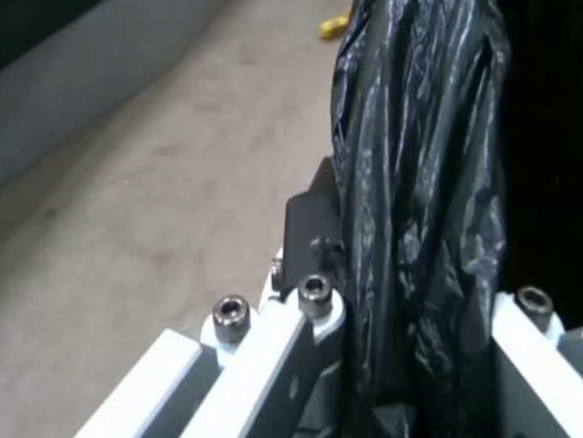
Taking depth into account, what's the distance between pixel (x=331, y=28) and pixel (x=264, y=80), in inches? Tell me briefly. About 8.7 inches.
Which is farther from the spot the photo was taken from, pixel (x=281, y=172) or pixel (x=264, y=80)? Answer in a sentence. Pixel (x=264, y=80), it's more distant.
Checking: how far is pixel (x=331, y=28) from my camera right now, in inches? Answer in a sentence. Pixel (x=331, y=28) sits about 38.8 inches away.
